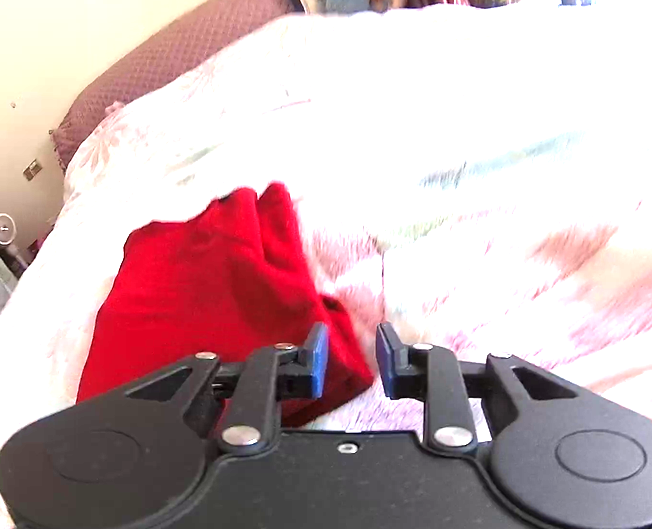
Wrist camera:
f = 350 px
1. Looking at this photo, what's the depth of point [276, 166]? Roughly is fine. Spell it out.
Forty-seven centimetres.
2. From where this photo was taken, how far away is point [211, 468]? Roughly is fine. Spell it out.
Five centimetres.
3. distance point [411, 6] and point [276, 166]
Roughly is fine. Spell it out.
One hundred fifty-three centimetres.
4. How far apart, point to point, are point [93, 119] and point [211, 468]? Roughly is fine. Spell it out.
Two hundred twenty-three centimetres.
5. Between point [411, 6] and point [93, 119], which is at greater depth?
Point [93, 119].
